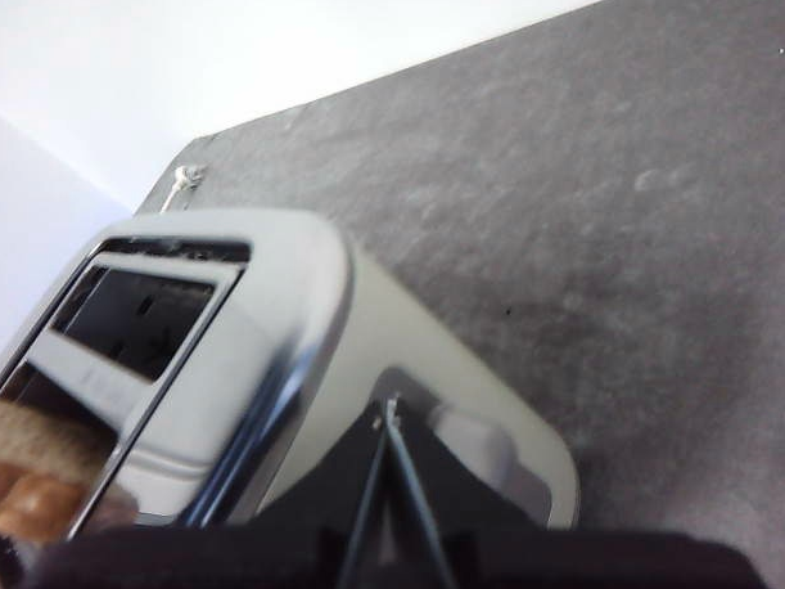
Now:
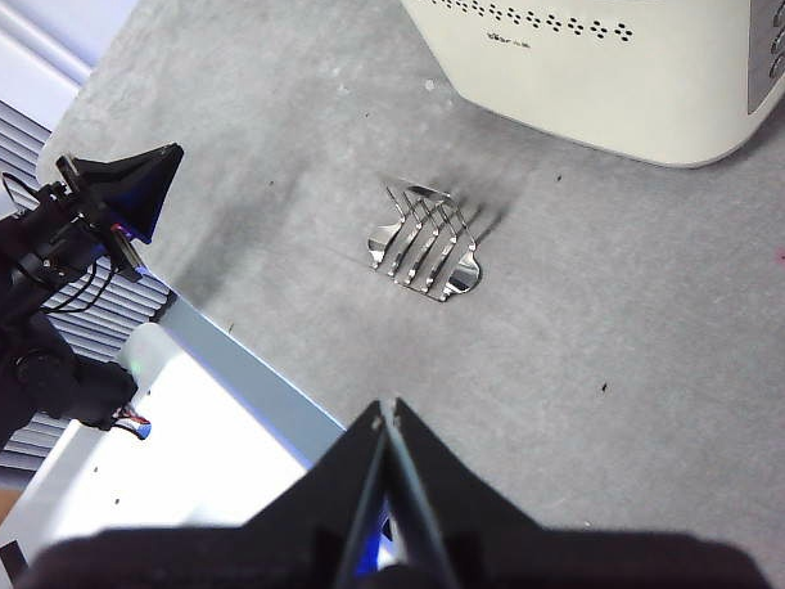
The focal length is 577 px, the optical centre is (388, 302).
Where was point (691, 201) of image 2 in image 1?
out of view
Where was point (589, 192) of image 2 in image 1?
out of view
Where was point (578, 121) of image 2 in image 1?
out of view
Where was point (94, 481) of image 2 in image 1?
out of view
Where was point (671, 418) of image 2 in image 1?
out of view
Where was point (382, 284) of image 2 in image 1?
out of view
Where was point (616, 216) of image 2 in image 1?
out of view
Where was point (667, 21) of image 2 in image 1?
out of view
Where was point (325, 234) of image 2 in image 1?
out of view
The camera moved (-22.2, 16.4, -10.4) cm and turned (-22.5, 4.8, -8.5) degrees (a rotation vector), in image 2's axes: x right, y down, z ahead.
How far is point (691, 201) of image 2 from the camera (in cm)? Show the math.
Match in image 1: out of view, so can't triangulate
Depth by eye ≈ 39.2 cm
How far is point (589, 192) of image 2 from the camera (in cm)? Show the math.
Match in image 1: out of view, so can't triangulate
Depth by eye ≈ 43.0 cm
